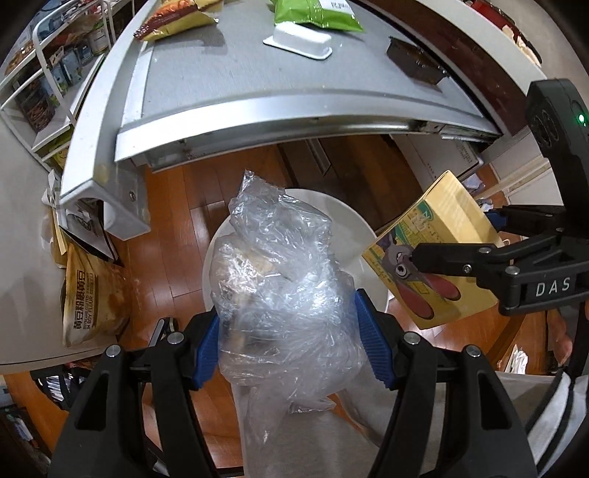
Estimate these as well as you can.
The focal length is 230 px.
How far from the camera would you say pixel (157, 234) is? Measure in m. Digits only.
0.734

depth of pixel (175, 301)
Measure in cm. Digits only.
69.0

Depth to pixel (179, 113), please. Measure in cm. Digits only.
7.9

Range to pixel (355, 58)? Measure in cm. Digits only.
13.5

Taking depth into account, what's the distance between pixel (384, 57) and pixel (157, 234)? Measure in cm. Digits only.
84.5

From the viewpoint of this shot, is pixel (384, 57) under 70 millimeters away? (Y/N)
N

